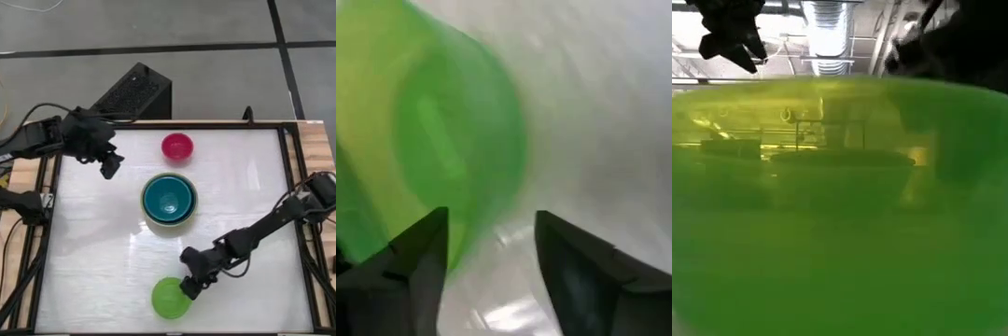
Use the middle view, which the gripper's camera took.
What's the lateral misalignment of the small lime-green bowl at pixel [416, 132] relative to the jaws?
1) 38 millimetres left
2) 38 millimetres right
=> 1
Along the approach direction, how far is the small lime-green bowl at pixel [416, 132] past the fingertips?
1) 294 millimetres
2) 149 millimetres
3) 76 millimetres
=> 3
